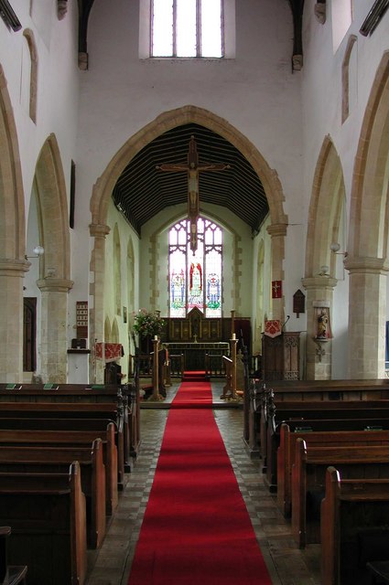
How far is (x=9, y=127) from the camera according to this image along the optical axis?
28.7 ft

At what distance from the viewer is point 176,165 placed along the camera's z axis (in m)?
12.3

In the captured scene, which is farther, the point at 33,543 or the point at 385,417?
the point at 385,417

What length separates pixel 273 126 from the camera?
13.3 m

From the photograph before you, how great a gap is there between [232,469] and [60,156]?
7.41 meters

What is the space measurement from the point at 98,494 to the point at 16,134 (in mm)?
6361

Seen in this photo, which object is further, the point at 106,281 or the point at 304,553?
the point at 106,281

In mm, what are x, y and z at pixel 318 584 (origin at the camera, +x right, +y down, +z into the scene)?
(660, 1551, 3406)

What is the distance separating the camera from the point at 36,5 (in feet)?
32.7

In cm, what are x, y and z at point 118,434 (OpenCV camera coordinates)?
(-66, 124, 557)

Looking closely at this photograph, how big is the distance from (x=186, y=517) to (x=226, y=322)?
1762 cm

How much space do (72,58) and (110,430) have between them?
9960 mm

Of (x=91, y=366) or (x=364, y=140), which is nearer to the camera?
(x=364, y=140)

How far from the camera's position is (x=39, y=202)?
12.1 metres

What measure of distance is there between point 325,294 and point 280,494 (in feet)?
26.5

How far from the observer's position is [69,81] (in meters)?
12.3

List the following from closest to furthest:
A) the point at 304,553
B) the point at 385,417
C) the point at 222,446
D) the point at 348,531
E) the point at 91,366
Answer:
the point at 348,531
the point at 304,553
the point at 385,417
the point at 222,446
the point at 91,366

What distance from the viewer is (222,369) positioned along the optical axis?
64.8 ft

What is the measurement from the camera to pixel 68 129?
40.7 ft

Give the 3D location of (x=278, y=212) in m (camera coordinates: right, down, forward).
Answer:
(1.72, -1.64, 13.13)

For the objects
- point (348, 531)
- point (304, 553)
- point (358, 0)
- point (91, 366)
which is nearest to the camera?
point (348, 531)

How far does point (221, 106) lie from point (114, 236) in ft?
16.9

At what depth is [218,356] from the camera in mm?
19500
